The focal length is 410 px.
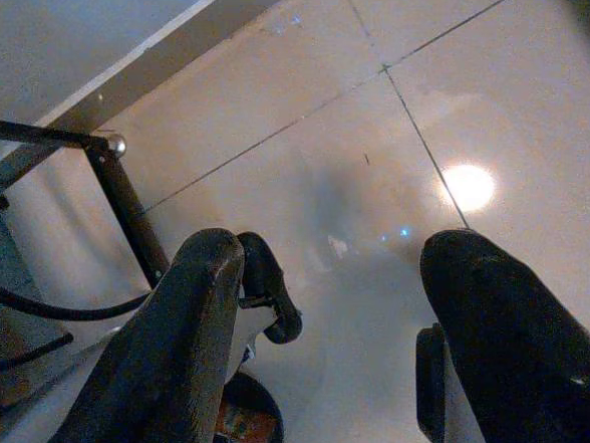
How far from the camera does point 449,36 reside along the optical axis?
572 mm

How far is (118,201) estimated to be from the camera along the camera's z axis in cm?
70.7

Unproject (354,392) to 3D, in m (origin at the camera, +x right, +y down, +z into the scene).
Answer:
(0.095, 0.273, 0.652)

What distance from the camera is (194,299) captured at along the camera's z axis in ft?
0.236

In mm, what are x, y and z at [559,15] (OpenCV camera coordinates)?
(359, -279, 536)

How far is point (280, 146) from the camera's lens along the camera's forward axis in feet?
2.103

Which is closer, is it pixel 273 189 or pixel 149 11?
pixel 149 11

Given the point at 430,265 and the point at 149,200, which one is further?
the point at 149,200

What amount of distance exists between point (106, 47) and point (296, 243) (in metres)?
0.389

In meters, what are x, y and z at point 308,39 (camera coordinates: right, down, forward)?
(0.021, -0.276, 0.610)

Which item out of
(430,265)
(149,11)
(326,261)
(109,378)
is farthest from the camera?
(326,261)

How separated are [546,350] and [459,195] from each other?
22.58 inches

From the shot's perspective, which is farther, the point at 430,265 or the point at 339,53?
the point at 339,53

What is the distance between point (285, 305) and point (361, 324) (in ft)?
0.405

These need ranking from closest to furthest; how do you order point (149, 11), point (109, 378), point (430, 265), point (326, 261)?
point (109, 378) → point (430, 265) → point (149, 11) → point (326, 261)

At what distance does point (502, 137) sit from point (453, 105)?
0.270ft

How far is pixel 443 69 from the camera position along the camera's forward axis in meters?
0.578

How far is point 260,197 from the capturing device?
0.662 m

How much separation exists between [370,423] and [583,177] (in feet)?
1.584

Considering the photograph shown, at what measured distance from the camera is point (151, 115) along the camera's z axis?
2.257 feet

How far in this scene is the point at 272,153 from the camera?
0.645 m

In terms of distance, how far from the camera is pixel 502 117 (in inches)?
22.36

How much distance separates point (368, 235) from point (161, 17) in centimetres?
42.6
